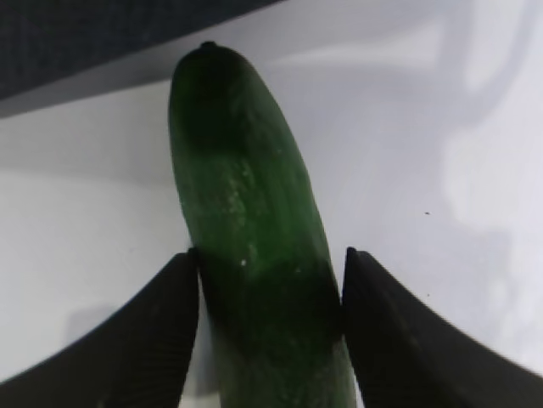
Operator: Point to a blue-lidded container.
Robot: Blue-lidded container not found.
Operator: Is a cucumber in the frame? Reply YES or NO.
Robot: YES.
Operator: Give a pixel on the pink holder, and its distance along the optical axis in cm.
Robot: Pink holder not visible.
